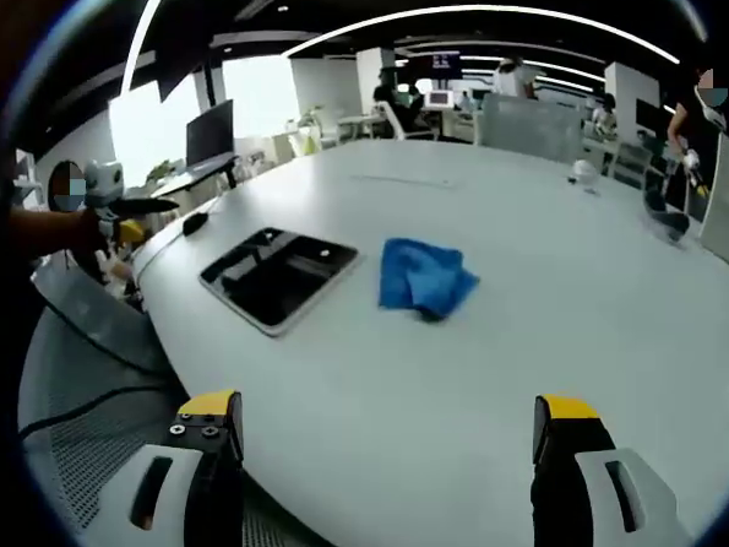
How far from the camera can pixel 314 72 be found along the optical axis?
4630mm

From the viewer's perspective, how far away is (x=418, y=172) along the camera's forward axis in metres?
0.63

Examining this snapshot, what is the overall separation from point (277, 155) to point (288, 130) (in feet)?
1.84

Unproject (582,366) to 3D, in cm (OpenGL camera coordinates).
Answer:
(19.7, -8.3, -16.1)

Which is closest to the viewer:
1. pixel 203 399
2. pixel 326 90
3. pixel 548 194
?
pixel 203 399

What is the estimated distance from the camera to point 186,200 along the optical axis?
2788 millimetres

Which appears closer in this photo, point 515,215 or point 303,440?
point 303,440

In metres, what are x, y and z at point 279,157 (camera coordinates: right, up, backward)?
(-1.705, 2.320, -4.625)

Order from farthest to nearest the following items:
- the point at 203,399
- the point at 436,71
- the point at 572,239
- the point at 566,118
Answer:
the point at 436,71, the point at 566,118, the point at 572,239, the point at 203,399

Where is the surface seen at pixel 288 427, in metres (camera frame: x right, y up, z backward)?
(-0.060, -0.118, -0.169)

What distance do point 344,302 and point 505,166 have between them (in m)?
0.69

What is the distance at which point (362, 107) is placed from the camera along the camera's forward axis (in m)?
5.83

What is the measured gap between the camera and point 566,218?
0.37 metres

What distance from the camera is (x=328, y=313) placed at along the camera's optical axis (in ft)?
0.87

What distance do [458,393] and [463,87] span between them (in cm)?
634.9

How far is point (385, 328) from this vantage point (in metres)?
0.24

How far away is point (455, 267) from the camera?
0.895 feet

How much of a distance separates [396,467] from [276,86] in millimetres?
6239

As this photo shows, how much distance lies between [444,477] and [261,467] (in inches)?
5.16

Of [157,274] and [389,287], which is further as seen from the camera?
[157,274]

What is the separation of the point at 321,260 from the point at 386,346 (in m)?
0.16

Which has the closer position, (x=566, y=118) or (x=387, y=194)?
(x=387, y=194)

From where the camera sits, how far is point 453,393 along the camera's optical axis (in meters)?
0.18
